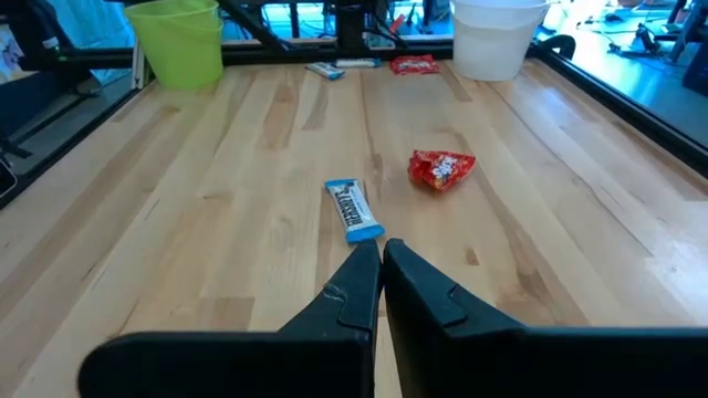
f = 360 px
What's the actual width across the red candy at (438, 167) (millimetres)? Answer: 61 millimeters.
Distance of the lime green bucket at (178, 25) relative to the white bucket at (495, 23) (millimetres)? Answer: 488 millimeters.
